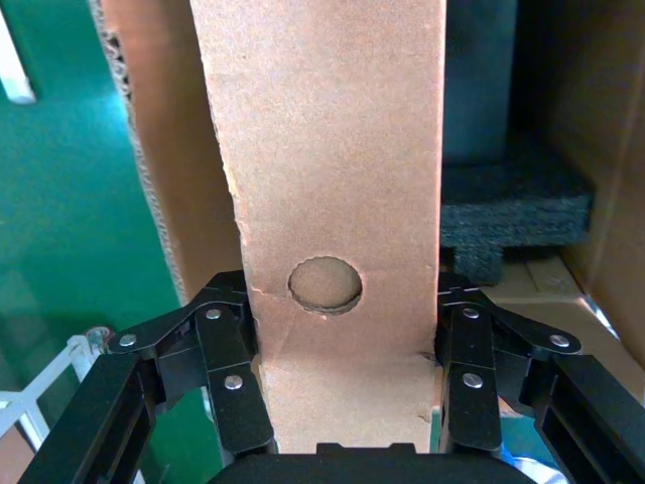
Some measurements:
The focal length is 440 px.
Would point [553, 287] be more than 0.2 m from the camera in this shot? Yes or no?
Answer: yes
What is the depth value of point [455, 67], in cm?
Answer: around 42.1 cm
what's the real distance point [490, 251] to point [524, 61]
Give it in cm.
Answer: around 21.6 cm
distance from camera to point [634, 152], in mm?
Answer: around 308 mm
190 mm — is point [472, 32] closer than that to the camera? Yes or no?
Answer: no
